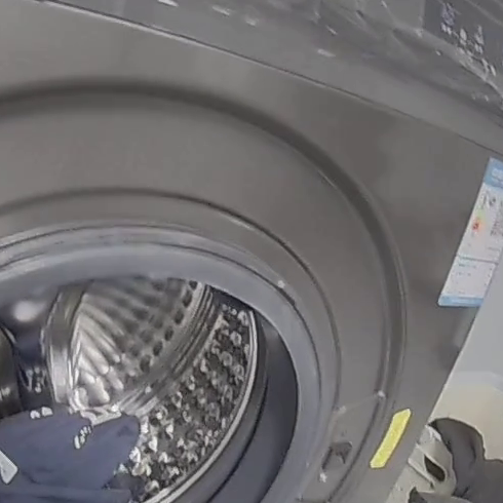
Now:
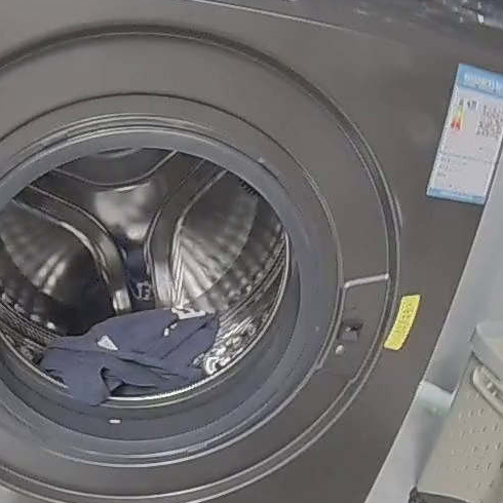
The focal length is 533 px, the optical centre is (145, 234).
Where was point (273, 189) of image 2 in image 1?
[284, 314]
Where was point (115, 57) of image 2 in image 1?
[101, 134]
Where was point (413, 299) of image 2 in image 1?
[404, 414]
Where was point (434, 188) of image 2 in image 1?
[445, 296]
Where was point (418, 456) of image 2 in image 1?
out of view
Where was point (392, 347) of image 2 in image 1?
[375, 466]
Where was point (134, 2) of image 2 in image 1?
[149, 49]
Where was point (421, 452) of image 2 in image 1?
hidden
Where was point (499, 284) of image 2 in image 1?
hidden
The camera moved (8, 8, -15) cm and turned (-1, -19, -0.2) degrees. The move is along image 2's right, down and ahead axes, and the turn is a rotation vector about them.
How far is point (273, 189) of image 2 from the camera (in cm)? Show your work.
Match in image 1: (284, 314)
Lens distortion: small
With the camera's turn undone = (284, 314) rotated by (1, 19, 0.2) degrees = (498, 317)
Disparity in x = 498 - 273 = 225 px
Pixels from centre = 498 - 145 = 353 px
Depth = (focal length × move right - pixels from centre × move ahead) / disparity = (533 × 8 - 353 × (-15)) / 225 = (4264 - (-5295)) / 225 = 9559 / 225 = 42.5 cm
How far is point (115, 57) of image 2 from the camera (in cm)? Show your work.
Match in image 1: (101, 134)
Lens distortion: small
With the camera's turn undone = (101, 134) rotated by (1, 19, 0.2) degrees = (281, 121)
Disparity in x = 281 - 115 = 166 px
Pixels from centre = 281 - 145 = 136 px
Depth = (focal length × move right - pixels from centre × move ahead) / disparity = (533 × 8 - 136 × (-15)) / 166 = (4264 - (-2040)) / 166 = 6304 / 166 = 38.0 cm
